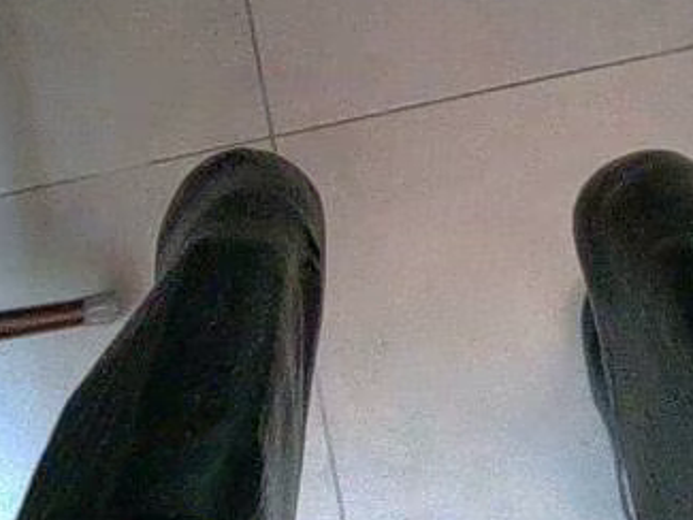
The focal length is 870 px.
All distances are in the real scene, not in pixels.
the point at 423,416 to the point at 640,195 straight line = 585 mm
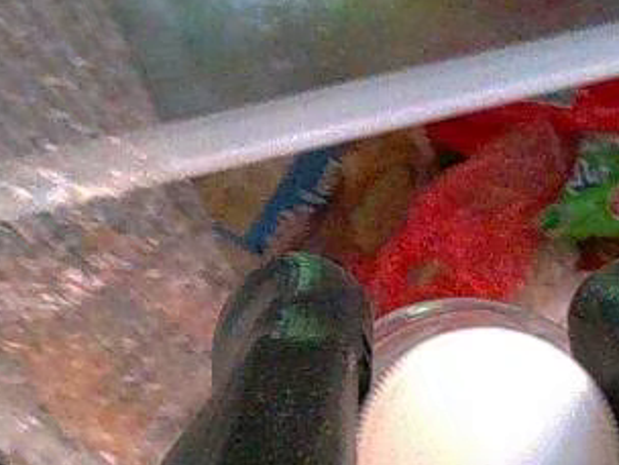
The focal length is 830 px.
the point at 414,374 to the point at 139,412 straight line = 245 mm
